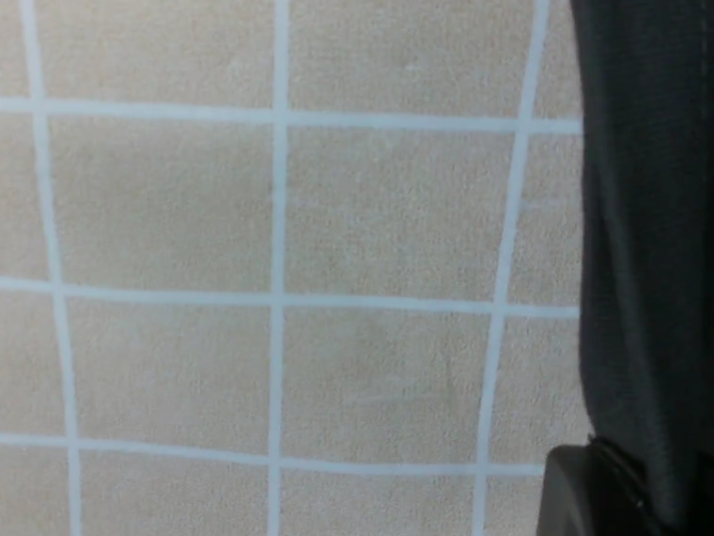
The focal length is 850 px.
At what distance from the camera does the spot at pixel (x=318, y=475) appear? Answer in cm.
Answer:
10.3 centimetres
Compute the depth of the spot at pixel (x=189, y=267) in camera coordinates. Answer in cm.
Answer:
18.2 centimetres
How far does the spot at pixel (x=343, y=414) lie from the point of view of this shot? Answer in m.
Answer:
0.196 metres
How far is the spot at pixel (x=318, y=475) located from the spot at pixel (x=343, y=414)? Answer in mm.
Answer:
94 millimetres
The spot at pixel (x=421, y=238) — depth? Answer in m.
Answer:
0.181 metres
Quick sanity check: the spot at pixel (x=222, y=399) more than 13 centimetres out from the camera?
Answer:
yes
